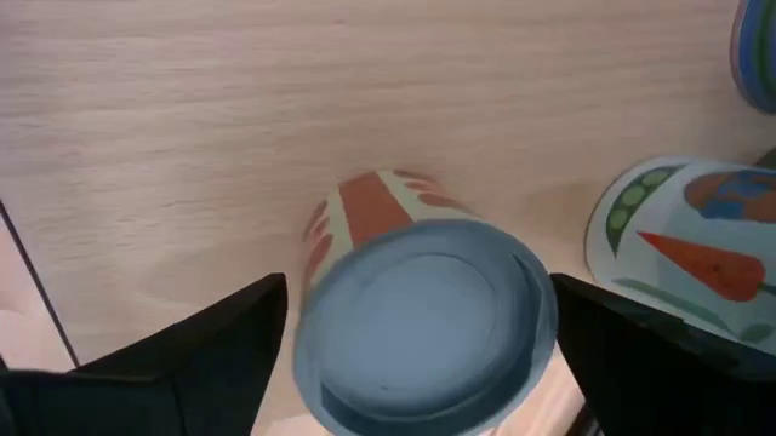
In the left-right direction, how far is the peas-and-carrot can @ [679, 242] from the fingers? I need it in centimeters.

right: 8.0 centimeters

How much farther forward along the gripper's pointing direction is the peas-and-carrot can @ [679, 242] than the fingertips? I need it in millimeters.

approximately 14 millimeters

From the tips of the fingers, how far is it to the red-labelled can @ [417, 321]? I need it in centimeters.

approximately 1.3 centimeters

